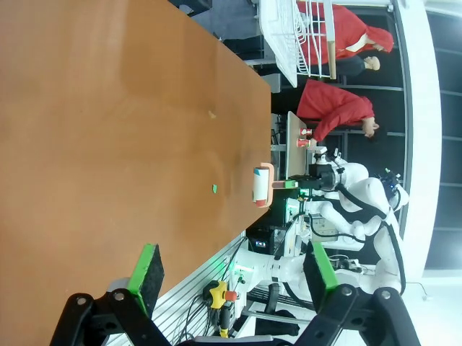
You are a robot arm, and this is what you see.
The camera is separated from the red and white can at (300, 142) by 237 cm.
